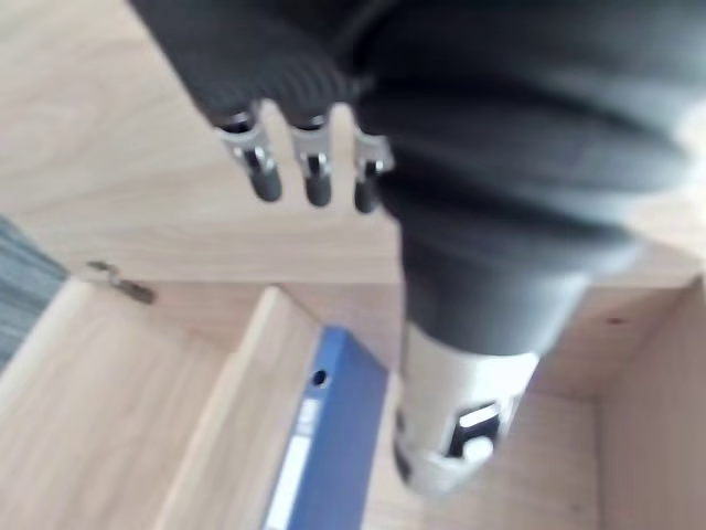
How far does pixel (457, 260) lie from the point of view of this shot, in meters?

0.068 m

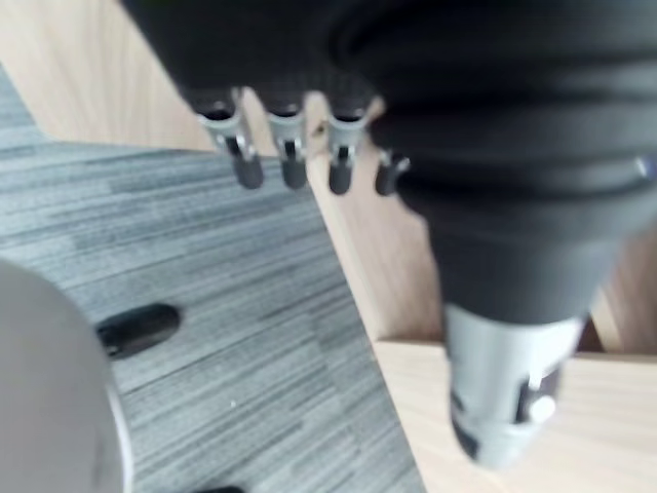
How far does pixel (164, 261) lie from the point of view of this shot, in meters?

0.527 m

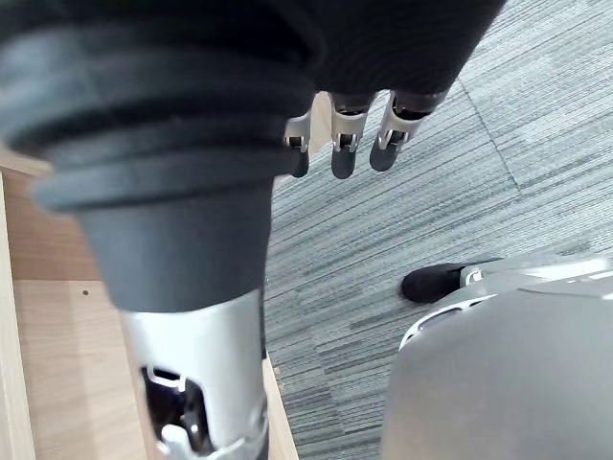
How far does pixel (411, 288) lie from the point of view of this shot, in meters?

0.552 m

